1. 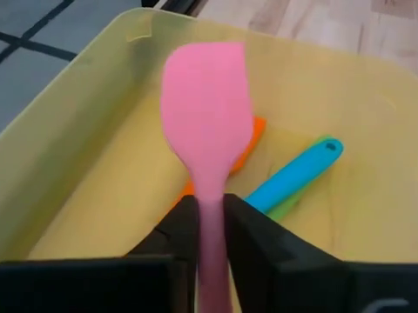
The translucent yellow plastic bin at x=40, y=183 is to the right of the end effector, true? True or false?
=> false
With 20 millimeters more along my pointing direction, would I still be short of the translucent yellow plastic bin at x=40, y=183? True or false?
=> true
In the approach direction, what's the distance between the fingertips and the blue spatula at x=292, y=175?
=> approximately 52 millimeters
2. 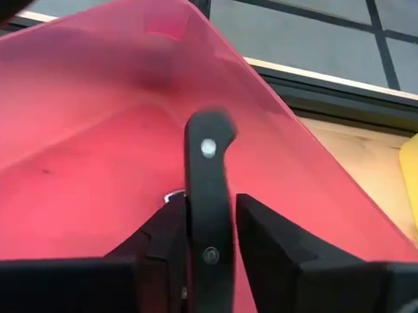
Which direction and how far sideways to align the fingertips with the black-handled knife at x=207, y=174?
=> 4 millimeters left
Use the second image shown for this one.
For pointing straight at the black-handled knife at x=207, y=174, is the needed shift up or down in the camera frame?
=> up
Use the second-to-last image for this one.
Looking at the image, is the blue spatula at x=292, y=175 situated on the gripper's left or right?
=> right
